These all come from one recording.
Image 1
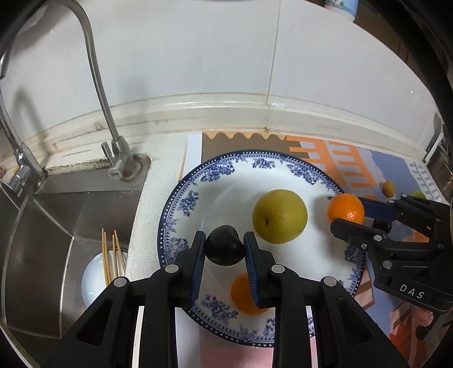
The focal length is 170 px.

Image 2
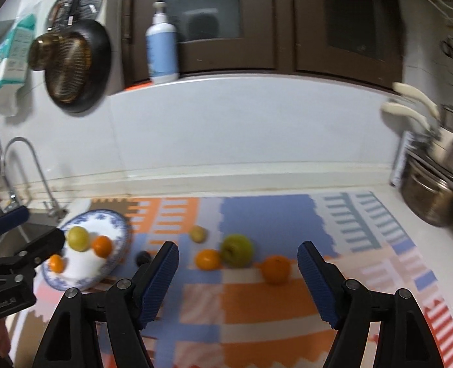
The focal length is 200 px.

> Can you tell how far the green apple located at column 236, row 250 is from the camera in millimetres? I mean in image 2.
I'd say 253 mm.
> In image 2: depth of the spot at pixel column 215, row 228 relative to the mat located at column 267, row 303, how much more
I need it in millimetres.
Approximately 130 mm.
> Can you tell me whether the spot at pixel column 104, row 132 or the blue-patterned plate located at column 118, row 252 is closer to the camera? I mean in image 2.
The blue-patterned plate located at column 118, row 252, by the look of it.
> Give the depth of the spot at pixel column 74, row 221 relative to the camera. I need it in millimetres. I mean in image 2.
Roughly 355 mm from the viewpoint.
